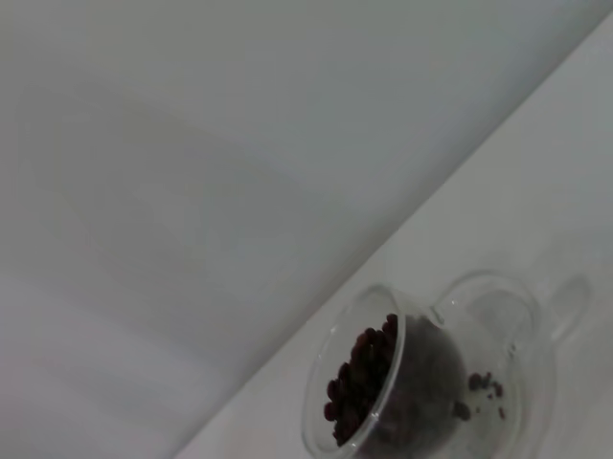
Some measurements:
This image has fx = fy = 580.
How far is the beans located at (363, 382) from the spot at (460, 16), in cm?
about 25.0 centimetres
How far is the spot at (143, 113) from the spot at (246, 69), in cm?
about 8.9 centimetres
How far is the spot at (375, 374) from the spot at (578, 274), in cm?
about 10.3 centimetres
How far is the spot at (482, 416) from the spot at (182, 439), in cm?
about 55.2 centimetres
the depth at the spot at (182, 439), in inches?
about 28.8 inches
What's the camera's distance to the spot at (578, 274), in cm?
about 26.7 centimetres
